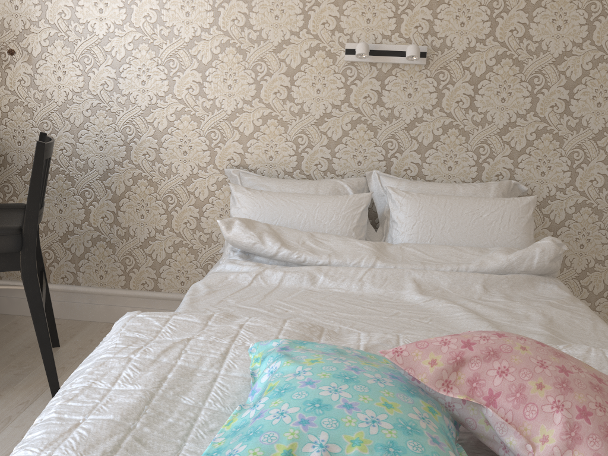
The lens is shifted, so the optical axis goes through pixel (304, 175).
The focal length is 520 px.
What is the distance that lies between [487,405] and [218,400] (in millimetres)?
430

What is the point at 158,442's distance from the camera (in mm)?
773

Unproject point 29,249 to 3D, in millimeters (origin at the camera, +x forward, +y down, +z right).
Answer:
(1652, 233, -864)

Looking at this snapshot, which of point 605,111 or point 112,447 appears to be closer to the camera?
point 112,447

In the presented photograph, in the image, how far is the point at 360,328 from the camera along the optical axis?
127 centimetres

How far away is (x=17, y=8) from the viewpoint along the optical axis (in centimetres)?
222

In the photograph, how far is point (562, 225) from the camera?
2148 millimetres

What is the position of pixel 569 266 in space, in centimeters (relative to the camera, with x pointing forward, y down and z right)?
(217, 38, 110)

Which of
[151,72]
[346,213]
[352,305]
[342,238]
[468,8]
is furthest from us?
[151,72]

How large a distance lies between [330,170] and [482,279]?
0.84m

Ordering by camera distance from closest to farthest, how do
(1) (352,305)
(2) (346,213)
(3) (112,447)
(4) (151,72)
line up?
(3) (112,447) → (1) (352,305) → (2) (346,213) → (4) (151,72)

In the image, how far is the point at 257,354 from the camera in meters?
0.88

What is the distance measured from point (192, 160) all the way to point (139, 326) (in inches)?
48.4

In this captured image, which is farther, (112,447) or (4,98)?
(4,98)

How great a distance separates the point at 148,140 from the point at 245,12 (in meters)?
0.68

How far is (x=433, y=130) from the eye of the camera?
2.14 m

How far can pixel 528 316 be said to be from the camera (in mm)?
1378

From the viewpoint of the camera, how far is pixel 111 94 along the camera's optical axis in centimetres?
223

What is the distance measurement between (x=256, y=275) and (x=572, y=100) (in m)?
1.45

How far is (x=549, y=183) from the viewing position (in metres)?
2.13

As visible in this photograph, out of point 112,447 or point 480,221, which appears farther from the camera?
point 480,221

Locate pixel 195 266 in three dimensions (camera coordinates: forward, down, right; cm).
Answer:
(230, 40, -48)

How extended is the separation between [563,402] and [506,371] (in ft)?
0.25
